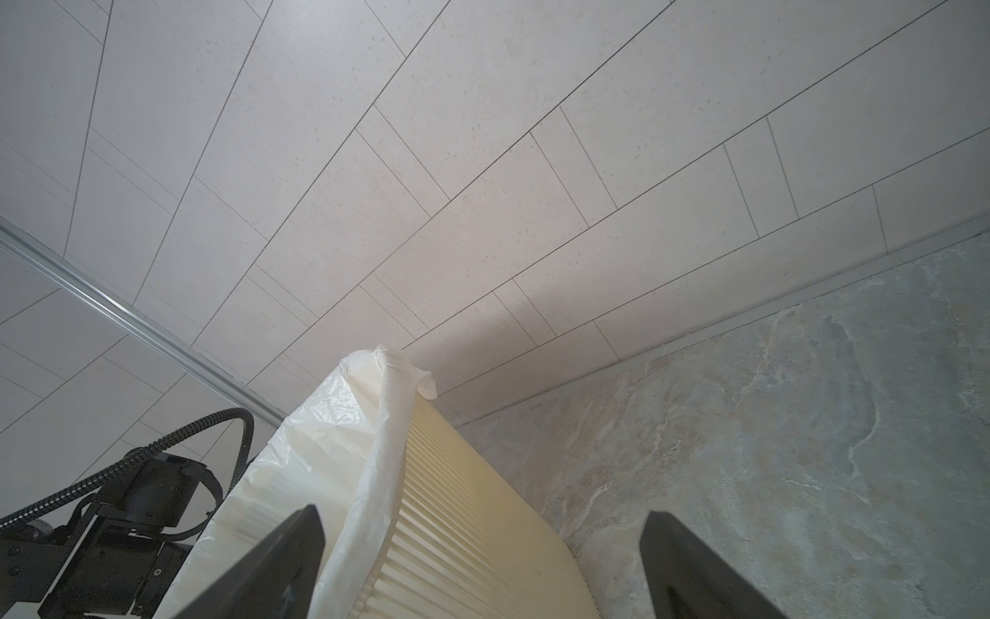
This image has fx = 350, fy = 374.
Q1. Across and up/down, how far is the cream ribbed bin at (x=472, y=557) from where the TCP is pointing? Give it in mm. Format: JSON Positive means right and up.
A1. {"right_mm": -6, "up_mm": -130}

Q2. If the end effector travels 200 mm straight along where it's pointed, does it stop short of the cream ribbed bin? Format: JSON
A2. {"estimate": false}

